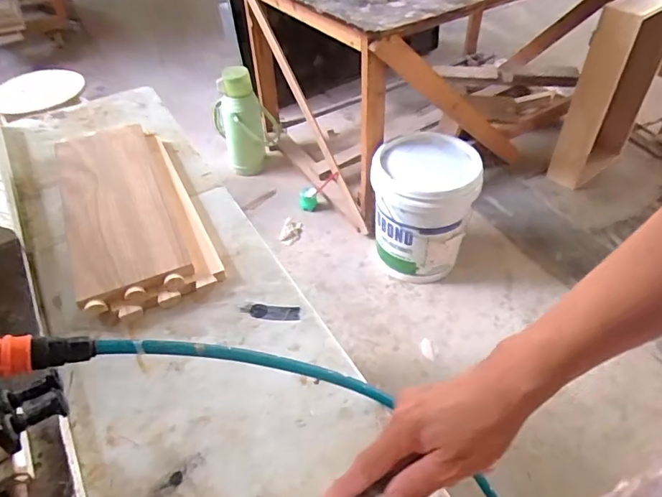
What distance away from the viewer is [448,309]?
150.0 cm

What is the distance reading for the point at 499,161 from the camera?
195.9 centimetres

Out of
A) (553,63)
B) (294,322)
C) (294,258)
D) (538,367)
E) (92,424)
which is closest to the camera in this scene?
(538,367)

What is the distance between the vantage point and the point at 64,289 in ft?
1.779

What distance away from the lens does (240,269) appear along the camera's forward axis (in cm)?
56.5

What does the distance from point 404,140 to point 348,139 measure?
0.658 metres

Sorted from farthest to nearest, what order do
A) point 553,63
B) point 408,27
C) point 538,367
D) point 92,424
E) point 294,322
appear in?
point 553,63 > point 408,27 > point 294,322 > point 92,424 > point 538,367

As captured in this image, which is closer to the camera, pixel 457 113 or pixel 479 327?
pixel 479 327

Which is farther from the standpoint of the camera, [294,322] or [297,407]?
[294,322]

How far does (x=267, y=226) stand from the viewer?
5.941 ft

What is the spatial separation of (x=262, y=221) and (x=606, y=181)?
1.325 m

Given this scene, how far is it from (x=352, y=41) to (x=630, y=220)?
1.221 metres

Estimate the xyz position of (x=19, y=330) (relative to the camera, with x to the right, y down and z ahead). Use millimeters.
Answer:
(-299, 78, 485)

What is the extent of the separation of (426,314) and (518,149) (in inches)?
35.10

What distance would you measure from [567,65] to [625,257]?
2254 mm

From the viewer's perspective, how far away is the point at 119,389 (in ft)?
1.529

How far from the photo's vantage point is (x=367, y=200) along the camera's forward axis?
1.574m

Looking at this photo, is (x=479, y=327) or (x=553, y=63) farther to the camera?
(x=553, y=63)

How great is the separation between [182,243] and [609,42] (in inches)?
63.68

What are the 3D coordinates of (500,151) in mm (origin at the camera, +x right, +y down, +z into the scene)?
(645, -371, 1932)

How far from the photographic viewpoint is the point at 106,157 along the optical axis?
672 mm

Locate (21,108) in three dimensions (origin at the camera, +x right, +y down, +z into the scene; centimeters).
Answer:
(-92.2, -41.7, 151.0)

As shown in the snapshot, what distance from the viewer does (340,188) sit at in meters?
1.755
